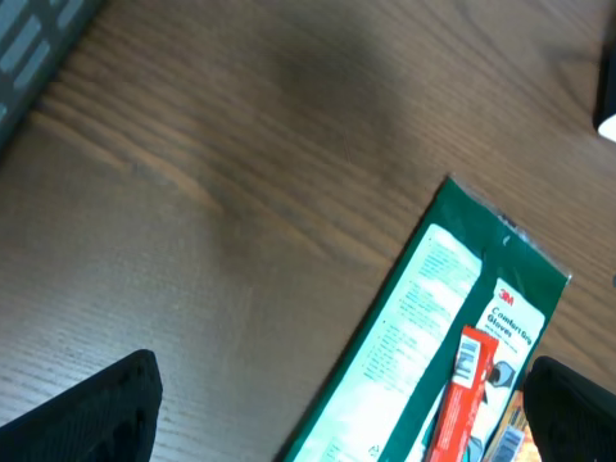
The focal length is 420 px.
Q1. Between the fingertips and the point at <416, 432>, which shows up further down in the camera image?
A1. the point at <416, 432>

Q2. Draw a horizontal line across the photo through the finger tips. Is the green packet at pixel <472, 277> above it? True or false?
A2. true

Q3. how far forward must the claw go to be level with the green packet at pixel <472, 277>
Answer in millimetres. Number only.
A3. 193

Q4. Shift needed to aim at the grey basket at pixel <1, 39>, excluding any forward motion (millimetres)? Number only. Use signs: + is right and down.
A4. (-131, -69)

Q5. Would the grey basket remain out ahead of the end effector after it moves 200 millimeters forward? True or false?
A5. false

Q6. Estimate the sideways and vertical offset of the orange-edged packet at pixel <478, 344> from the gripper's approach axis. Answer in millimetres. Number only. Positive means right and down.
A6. (97, 134)

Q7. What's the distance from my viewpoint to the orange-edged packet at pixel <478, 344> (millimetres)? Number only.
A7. 302

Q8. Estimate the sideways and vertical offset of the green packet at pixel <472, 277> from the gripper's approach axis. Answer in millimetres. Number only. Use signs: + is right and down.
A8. (95, 95)

